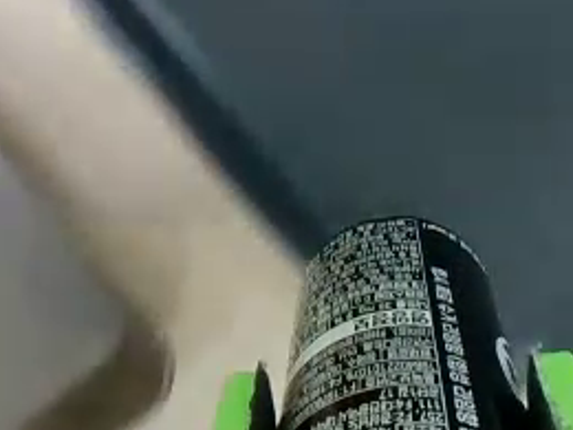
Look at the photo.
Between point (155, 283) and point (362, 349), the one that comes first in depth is point (362, 349).
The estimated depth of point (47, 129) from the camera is 11 in.
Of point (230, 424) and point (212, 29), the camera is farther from point (212, 29).
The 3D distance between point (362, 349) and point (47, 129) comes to 7 in.
